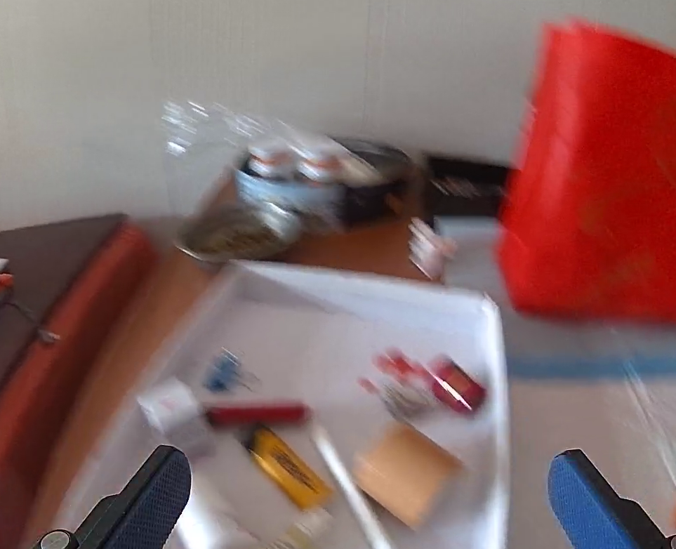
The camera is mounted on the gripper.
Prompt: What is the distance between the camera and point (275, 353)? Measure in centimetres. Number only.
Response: 37.1

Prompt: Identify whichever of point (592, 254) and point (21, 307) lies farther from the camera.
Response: point (21, 307)

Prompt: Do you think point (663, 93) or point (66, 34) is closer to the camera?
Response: point (663, 93)

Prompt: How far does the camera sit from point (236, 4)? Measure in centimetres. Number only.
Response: 64.0

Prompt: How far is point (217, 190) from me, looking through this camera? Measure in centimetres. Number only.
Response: 70.7

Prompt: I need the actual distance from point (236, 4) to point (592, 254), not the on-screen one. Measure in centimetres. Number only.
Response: 67.9

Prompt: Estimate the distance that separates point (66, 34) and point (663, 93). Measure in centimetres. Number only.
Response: 94.8

